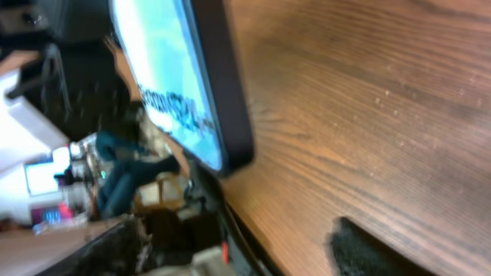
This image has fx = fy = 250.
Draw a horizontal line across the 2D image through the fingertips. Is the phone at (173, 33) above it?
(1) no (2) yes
(2) yes
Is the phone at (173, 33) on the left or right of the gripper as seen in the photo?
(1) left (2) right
(1) left
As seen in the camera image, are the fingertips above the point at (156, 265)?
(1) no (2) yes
(2) yes
